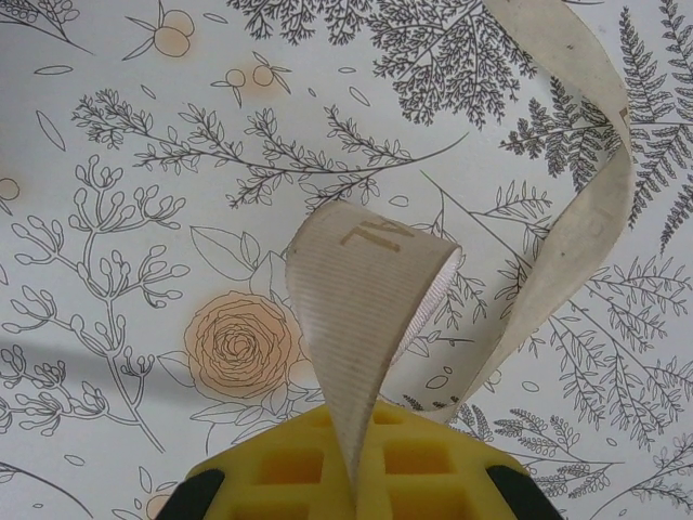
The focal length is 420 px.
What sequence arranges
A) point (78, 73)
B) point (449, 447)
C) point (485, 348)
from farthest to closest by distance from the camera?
point (485, 348)
point (78, 73)
point (449, 447)

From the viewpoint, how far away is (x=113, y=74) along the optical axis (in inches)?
5.28

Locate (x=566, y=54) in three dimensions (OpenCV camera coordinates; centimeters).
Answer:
(8.2, -7.7, 15.7)

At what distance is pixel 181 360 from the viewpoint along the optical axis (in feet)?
0.481

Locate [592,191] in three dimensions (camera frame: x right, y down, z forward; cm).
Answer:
(9.5, -2.7, 16.4)

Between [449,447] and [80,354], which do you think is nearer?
[449,447]

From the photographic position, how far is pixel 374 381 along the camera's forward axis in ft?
0.216

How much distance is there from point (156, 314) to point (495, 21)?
0.159m

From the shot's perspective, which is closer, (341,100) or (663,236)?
(341,100)

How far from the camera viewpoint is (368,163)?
15.0 centimetres

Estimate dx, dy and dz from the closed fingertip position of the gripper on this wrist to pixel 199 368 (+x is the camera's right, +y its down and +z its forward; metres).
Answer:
(-0.054, 0.003, 0.055)

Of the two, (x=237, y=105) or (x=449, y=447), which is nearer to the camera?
(x=449, y=447)

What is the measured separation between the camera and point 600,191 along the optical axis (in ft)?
0.541

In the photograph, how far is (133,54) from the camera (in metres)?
0.135

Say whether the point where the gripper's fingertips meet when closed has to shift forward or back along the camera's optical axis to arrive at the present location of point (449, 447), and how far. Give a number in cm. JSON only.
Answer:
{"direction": "back", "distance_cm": 2.4}

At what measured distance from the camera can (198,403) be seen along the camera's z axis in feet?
0.489

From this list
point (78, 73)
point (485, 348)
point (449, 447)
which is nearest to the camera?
point (449, 447)

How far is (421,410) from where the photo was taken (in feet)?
0.534

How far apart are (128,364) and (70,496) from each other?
0.051m

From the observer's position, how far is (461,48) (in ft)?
0.494

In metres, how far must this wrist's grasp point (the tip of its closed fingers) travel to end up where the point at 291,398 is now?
0.067

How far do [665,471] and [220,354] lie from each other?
0.645 ft

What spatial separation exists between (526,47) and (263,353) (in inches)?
5.81

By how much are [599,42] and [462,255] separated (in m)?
0.096

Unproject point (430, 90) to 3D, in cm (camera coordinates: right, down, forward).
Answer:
(2.9, -6.0, 15.1)

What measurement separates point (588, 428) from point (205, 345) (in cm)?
15.9

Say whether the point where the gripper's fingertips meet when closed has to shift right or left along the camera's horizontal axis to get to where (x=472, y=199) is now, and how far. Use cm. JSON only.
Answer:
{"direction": "right", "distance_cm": 4.5}
